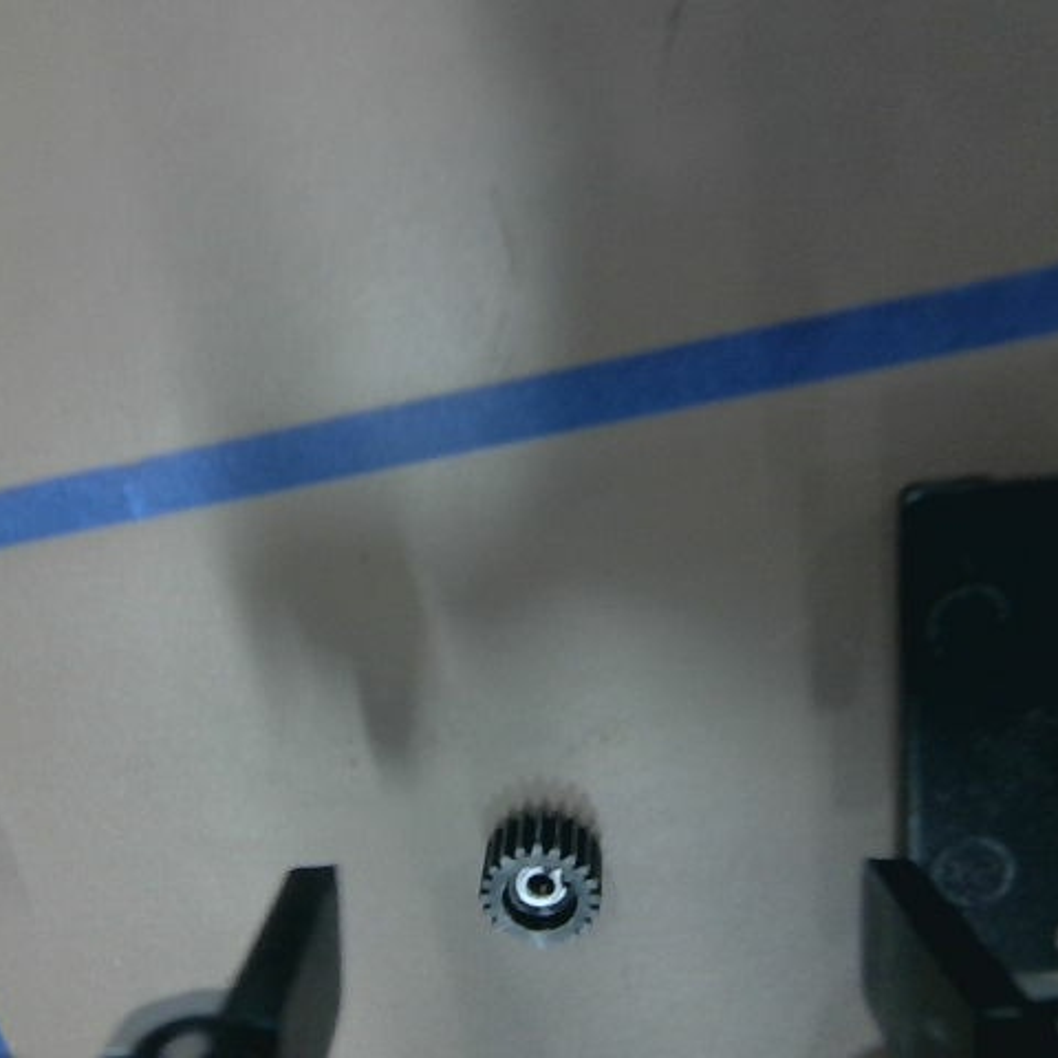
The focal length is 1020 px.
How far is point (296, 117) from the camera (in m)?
0.15
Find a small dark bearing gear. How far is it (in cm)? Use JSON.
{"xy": [543, 880], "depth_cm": 18.3}
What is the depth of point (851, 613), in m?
0.17
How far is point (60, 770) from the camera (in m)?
0.19
